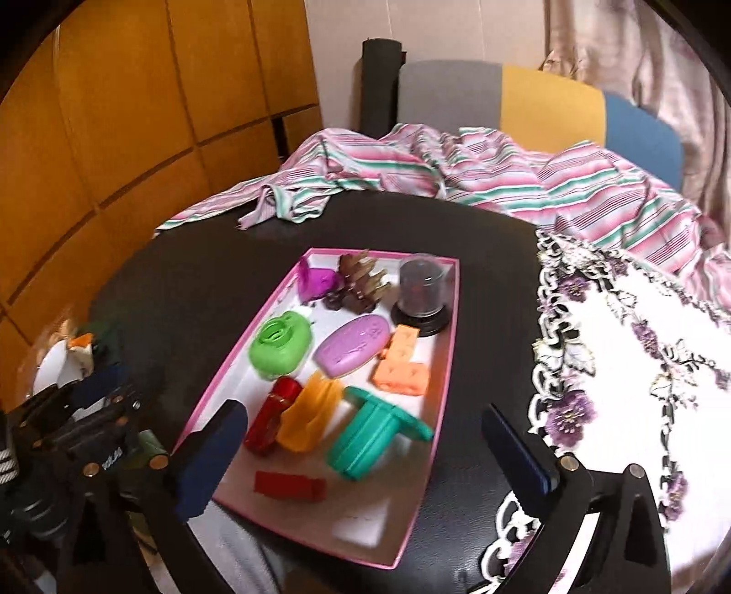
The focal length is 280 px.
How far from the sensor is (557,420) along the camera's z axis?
191 millimetres

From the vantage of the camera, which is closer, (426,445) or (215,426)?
(215,426)

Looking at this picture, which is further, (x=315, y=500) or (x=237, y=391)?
(x=237, y=391)

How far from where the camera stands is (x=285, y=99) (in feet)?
3.015

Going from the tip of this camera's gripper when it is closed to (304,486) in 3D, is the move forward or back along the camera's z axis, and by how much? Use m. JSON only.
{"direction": "forward", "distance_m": 0.031}

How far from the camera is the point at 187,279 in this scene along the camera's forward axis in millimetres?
405

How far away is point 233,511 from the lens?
0.556ft

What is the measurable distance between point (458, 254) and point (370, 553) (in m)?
0.350

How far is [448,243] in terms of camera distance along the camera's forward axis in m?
0.379

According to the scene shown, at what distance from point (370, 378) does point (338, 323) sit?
76 mm

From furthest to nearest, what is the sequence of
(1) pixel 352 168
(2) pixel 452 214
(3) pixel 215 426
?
1. (1) pixel 352 168
2. (2) pixel 452 214
3. (3) pixel 215 426

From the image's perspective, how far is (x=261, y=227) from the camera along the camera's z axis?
48.6cm

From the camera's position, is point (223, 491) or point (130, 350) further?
point (130, 350)

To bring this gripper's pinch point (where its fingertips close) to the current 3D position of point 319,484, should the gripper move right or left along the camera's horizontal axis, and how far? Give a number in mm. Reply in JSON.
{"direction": "left", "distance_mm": 31}

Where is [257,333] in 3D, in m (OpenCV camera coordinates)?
(-0.108, 0.013, 0.273)

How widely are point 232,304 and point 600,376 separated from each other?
17.42 inches

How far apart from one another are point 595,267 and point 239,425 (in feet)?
1.526

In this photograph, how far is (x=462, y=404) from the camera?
21.8cm

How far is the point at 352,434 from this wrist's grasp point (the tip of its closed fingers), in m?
0.062

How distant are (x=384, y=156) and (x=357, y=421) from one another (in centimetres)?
60.7

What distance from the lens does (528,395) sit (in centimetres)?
21.3

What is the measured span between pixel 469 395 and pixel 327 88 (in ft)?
4.964

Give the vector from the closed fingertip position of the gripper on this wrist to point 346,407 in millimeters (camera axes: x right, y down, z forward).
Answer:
(-15, 37, 98)

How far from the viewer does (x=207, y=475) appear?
0.221 ft

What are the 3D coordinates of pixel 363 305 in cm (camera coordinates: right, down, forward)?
(0.0, -1.5, 28.0)

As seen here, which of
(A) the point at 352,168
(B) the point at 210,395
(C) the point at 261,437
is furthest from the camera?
(A) the point at 352,168

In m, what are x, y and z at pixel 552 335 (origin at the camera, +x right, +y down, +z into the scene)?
(0.202, 0.016, 0.252)
